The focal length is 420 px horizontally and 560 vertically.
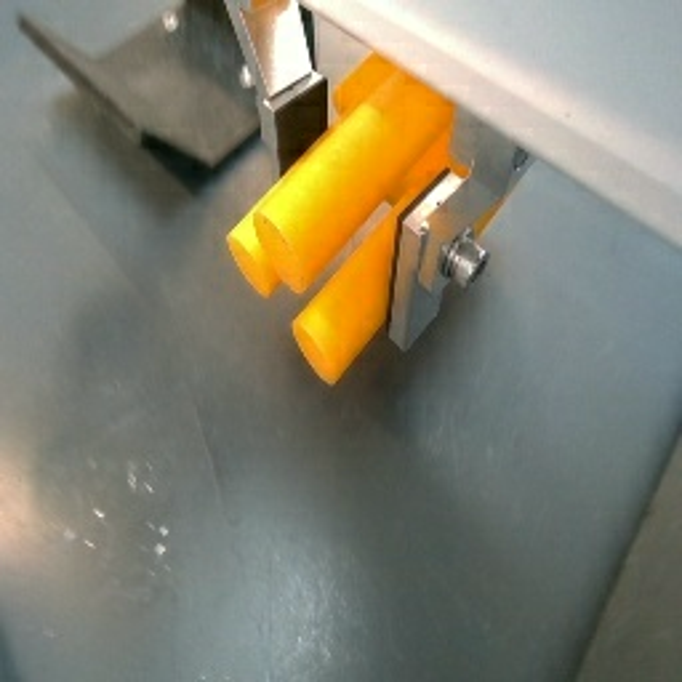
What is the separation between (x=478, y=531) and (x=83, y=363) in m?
0.157

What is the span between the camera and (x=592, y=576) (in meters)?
0.125

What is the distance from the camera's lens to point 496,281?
0.174m

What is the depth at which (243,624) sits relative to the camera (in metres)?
0.124

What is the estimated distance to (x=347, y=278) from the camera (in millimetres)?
128

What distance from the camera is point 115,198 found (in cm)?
20.9

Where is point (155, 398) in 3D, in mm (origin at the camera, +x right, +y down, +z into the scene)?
(-68, 16, 159)

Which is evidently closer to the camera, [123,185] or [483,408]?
[483,408]

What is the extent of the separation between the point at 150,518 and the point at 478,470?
0.366 ft

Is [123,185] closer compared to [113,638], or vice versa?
[113,638]

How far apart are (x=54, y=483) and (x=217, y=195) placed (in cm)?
11.7

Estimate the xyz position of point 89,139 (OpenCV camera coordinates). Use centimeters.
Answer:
(-13.7, -8.5, 23.1)

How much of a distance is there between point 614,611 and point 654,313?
0.315 ft

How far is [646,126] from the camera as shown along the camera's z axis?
5.6 centimetres

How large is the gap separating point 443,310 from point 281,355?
67mm

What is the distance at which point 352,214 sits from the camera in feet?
0.409

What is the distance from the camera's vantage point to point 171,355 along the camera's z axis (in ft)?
0.548

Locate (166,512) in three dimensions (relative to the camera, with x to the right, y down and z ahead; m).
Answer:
(-0.057, 0.044, 0.140)

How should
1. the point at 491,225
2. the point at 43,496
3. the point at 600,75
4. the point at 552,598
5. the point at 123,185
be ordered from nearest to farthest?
1. the point at 600,75
2. the point at 552,598
3. the point at 43,496
4. the point at 491,225
5. the point at 123,185

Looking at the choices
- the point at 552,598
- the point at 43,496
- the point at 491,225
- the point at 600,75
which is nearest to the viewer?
the point at 600,75

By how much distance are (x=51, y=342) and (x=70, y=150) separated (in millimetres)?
100

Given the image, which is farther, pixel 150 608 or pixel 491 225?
pixel 491 225

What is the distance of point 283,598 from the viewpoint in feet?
0.417
